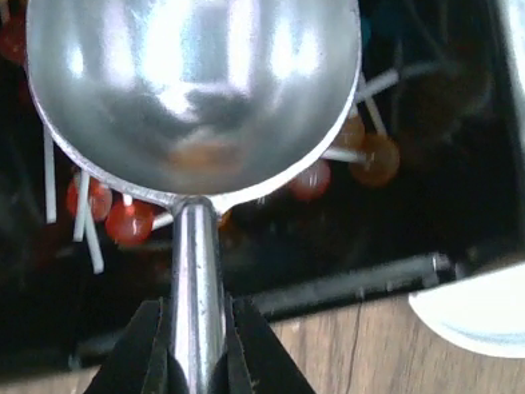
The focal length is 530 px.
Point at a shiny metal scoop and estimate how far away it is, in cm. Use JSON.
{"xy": [194, 74], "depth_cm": 9.6}
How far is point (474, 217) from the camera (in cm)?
10.3
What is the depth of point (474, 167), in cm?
9.7
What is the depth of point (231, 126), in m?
0.093
